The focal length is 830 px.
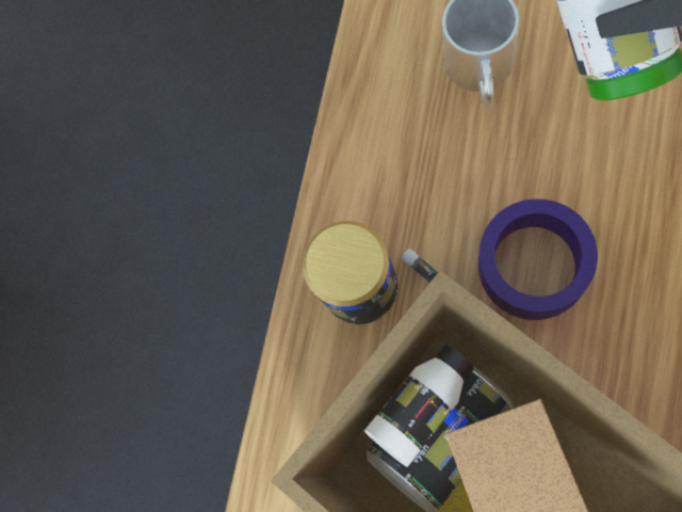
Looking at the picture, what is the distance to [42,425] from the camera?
59.98 inches

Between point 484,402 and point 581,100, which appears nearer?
point 484,402

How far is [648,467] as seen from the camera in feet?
2.157

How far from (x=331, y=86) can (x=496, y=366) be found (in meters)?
0.329

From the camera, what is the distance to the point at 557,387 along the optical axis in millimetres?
632

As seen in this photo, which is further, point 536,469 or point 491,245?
point 491,245

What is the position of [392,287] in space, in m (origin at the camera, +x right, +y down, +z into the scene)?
(0.047, 0.028, 0.753)

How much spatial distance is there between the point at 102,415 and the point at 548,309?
3.357 feet

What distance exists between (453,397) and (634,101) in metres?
0.372

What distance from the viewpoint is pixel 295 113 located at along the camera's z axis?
1.595 m

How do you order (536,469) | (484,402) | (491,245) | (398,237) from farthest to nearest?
(398,237) > (491,245) > (484,402) > (536,469)

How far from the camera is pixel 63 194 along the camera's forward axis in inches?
63.99

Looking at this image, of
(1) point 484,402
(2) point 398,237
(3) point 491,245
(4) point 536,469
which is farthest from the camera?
(2) point 398,237

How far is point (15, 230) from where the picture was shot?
1622mm

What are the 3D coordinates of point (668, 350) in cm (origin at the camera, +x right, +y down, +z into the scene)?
(29.7, 8.5, 75.4)

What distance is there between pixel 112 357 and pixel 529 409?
3.588 ft

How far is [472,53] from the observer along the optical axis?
76.1 cm

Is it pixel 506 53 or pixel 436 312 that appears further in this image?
pixel 506 53

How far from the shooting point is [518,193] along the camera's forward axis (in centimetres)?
80.7

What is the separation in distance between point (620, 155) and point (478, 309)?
28.4cm

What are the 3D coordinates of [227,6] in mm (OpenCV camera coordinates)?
(-228, -499, 1670)

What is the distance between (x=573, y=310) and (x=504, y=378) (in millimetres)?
90

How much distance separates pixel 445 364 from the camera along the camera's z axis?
0.639m
